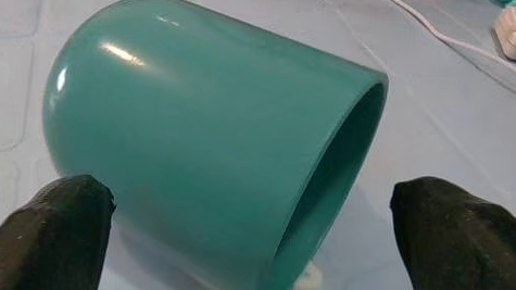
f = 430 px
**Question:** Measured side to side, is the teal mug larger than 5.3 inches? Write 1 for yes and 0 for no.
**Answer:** 0

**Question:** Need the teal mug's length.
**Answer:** close to 4.2 inches

